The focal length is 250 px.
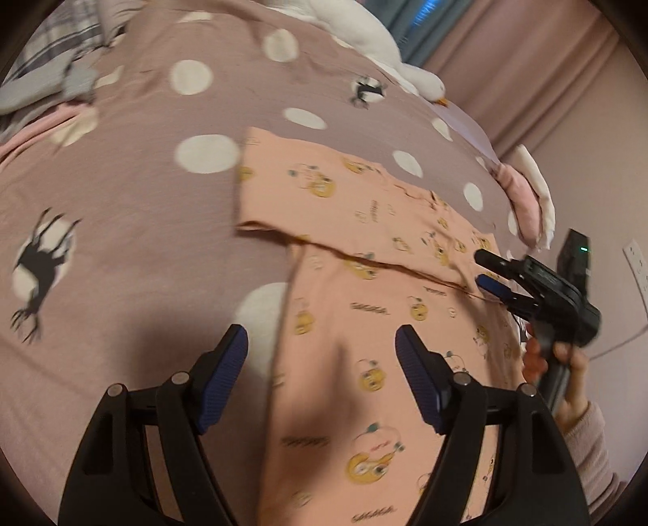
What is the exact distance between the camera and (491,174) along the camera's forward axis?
546 mm

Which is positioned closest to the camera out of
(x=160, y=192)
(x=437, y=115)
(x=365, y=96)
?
(x=160, y=192)

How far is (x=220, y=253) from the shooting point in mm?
168

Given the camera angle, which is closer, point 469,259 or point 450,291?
point 450,291

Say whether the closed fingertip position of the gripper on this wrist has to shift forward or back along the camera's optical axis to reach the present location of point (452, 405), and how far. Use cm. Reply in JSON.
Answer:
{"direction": "back", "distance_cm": 6.5}

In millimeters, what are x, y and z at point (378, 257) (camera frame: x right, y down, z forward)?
(49, -6, 222)

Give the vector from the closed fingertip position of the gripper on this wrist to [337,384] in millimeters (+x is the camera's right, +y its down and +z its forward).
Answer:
(9, 45, 21)

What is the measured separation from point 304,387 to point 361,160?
29.7cm

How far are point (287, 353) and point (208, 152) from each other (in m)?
0.20

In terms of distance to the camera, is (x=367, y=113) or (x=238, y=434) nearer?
(x=238, y=434)

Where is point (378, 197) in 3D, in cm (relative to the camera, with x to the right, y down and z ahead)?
(6.2, -7.8, 27.8)

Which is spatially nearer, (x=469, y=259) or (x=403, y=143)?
(x=469, y=259)

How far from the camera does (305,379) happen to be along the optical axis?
145mm

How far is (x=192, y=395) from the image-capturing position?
0.216 ft

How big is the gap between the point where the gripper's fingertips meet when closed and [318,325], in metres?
0.04

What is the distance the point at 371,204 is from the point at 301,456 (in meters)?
0.24

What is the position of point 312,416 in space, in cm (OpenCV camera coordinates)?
(-0.8, 9.4, 13.2)

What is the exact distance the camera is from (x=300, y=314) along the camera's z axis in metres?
0.17

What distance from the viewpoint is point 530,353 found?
0.657 feet

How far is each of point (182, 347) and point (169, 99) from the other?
31.4 centimetres

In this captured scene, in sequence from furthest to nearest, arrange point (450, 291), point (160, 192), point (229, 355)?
point (450, 291), point (160, 192), point (229, 355)

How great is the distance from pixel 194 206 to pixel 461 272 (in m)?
0.31

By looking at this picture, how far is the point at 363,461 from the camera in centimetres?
12.6

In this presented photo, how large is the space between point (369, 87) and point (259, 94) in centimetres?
22.8

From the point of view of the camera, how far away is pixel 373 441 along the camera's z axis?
13.7 cm

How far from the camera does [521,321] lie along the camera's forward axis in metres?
0.32

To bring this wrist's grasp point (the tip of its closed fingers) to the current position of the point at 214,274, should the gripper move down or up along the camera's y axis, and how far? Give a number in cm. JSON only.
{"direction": "up", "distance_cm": 2.8}
